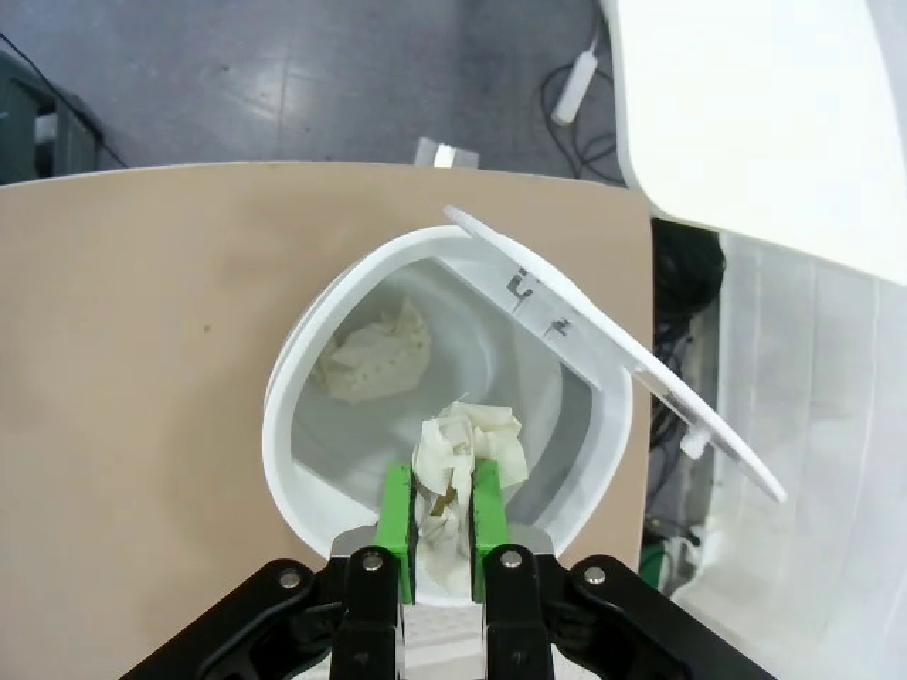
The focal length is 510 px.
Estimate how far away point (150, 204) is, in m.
0.251
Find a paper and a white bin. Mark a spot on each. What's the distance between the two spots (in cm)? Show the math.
Paper: pixel (383, 357), depth ≈ 27.1 cm
White bin: pixel (512, 303), depth ≈ 18.9 cm
Difference in the image plane ≈ 6.2 cm
Depth difference = 27.1 − 18.9 = 8.2 cm
Straight-line distance = √(difference in the image plane² + depth difference²) = √(6.2² + 8.2²) = 10.3 cm
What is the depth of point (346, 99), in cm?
111.7
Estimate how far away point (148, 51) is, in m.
0.941
